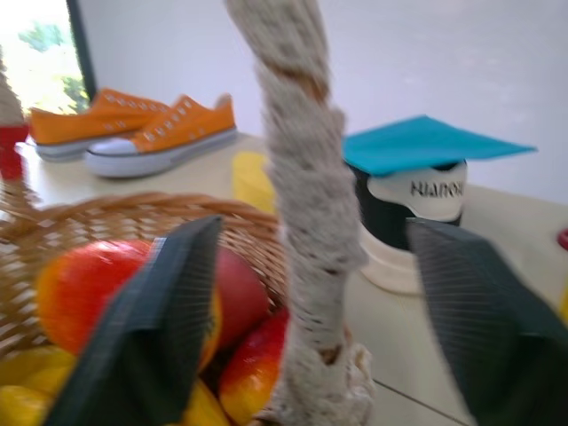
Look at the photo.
Can you tell how far the spot at pixel (x=299, y=273) is from the camera? Use a full sentence.
The distance from the camera to the spot at pixel (x=299, y=273) comes out to 3.4 inches.
Tell me the distance from the camera to the white-wrapped arched handle at (x=307, y=221). Use a full sentence.
Seen from the camera, the white-wrapped arched handle at (x=307, y=221) lies at a depth of 3.1 inches.
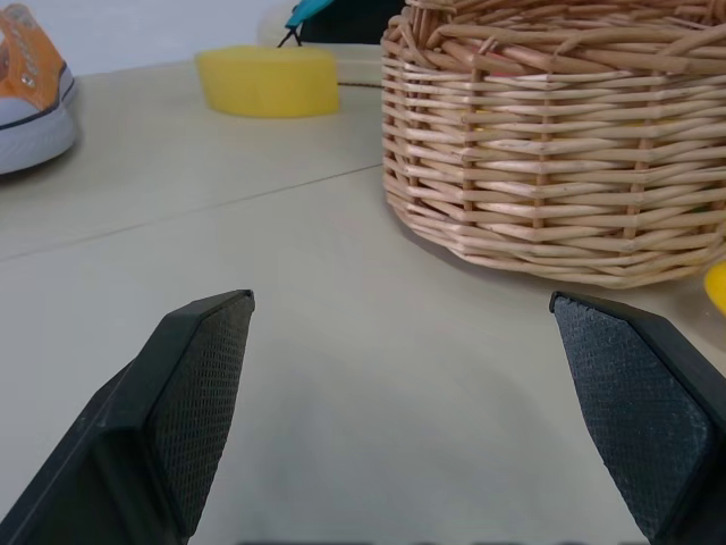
Can you tell how far the basket at (x=557, y=136) is from the camera? Use a full sentence.
The distance from the camera to the basket at (x=557, y=136) comes out to 6.6 inches.
Tell me the distance from the camera to the spot at pixel (x=301, y=194). Use a full sentence.
Seen from the camera, the spot at pixel (x=301, y=194) lies at a depth of 11.4 inches.
